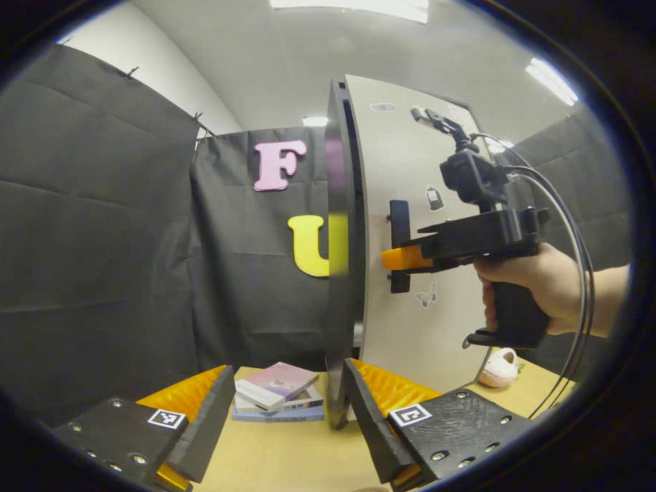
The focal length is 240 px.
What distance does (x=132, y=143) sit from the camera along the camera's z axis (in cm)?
59.1

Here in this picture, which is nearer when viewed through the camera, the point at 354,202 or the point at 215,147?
the point at 354,202

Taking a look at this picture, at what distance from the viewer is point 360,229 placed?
401 millimetres

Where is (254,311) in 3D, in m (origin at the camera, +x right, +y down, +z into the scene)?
(-0.318, 0.338, 0.964)

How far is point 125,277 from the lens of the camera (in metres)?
0.577

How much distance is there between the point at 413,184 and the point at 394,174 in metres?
0.041

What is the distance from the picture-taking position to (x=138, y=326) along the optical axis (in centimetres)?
60.0

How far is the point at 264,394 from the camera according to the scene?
50.8 centimetres

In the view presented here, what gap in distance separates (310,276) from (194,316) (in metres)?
0.596

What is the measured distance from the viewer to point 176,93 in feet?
3.864

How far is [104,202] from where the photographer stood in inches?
19.25

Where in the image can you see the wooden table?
(280, 465)

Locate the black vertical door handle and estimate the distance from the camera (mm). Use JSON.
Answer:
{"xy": [398, 226], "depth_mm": 332}

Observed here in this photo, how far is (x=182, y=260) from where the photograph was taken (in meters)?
0.895

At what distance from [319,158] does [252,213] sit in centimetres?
49.1

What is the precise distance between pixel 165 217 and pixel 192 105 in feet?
5.054

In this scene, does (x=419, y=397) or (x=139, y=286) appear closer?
(x=419, y=397)

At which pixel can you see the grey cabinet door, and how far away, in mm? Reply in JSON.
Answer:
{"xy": [375, 197], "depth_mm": 380}

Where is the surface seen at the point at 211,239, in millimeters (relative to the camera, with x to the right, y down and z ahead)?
(-547, -36, 993)

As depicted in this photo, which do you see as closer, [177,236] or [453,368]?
[453,368]
